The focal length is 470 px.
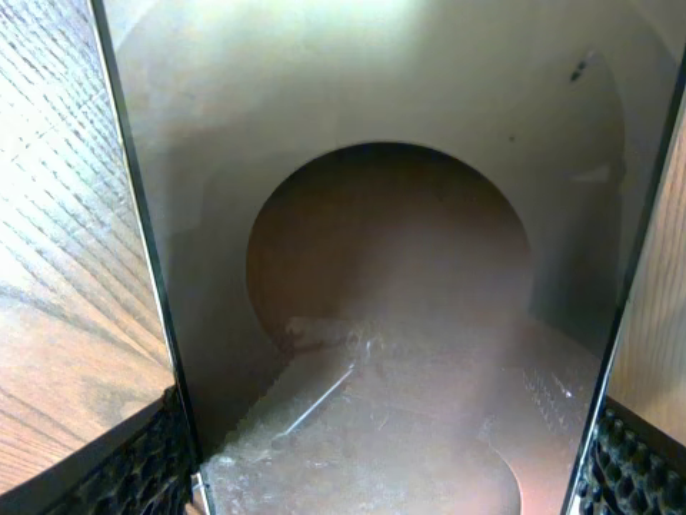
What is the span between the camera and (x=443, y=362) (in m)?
0.081

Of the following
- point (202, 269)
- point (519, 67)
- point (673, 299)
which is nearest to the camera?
point (519, 67)

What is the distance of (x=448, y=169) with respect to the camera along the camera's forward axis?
0.067 m

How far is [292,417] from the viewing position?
90 mm

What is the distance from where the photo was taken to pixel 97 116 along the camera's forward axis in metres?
0.168

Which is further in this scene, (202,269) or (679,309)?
(679,309)

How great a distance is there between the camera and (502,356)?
79mm

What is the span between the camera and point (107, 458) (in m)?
0.076

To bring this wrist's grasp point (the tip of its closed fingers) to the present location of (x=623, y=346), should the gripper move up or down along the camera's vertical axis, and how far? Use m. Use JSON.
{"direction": "down", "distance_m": 0.035}

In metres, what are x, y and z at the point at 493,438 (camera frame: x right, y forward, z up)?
(0.029, 0.086, -0.035)

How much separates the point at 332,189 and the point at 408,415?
0.147 feet

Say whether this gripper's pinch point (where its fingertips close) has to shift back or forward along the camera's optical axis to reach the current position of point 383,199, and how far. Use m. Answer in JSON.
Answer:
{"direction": "back", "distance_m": 0.023}

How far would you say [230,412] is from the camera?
91 millimetres

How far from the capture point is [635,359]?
0.352 metres

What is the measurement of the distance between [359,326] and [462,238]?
24 mm

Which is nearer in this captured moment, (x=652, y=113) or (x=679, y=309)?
(x=652, y=113)

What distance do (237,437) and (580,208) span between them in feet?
0.248

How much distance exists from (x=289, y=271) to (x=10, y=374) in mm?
240

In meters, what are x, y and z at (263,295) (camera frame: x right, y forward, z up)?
(-0.013, 0.080, -0.006)

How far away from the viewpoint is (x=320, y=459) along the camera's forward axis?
9.4 centimetres

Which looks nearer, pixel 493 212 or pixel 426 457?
pixel 493 212

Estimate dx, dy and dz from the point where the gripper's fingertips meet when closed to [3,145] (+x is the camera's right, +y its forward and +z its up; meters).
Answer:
(-0.125, 0.076, 0.073)

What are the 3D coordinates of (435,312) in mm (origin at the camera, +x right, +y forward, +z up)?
(16, 78, -9)

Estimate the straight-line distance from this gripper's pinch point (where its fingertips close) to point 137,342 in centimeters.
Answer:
19.1

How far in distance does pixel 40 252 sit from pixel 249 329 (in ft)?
0.529

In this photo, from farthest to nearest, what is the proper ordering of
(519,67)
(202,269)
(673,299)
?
(673,299) > (202,269) > (519,67)

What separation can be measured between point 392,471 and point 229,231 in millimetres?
58
